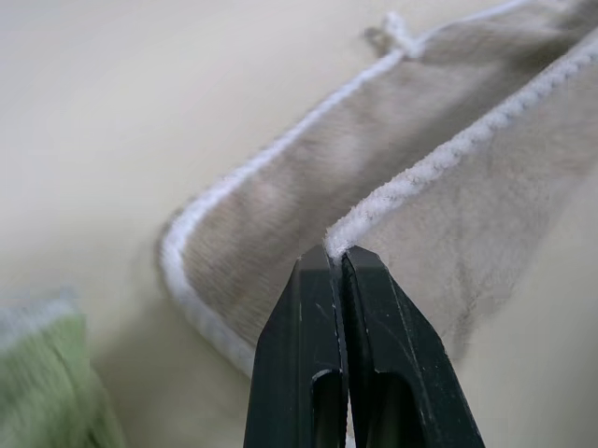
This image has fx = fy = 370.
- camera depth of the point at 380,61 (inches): 9
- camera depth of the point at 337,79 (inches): 9
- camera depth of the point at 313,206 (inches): 7
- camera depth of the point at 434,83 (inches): 9
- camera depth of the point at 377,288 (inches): 3
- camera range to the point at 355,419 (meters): 0.07
